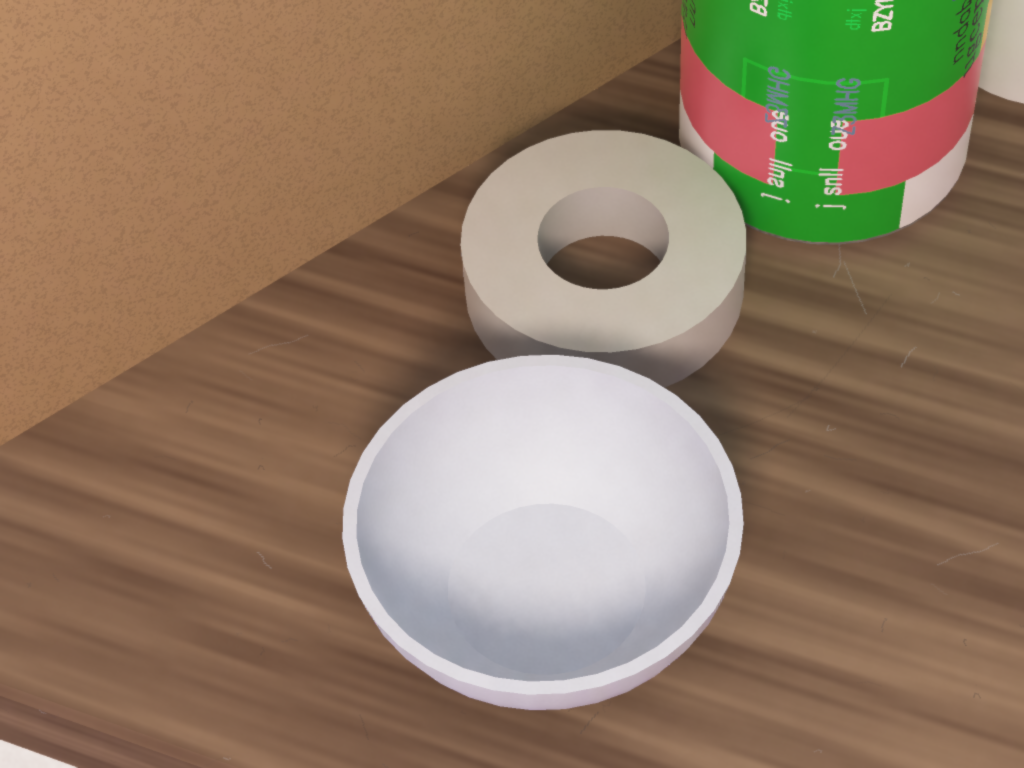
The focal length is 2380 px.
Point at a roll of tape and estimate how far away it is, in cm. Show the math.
Position in the image: (606, 201)
Opposite edges: (462, 228), (744, 276)
Size in the image = sqrt((744 - 462)^2 + (276 - 228)^2) = 286 px
Real size ≈ 7.0 cm
Depth = focal length * real size / size in the image = 2380 * 7.0 / 286 = 58.3 cm
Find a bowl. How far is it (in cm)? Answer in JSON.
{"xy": [543, 530], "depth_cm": 54.8}
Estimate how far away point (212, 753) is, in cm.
52.3
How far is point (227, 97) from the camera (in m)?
0.541
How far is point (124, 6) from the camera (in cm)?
50.1
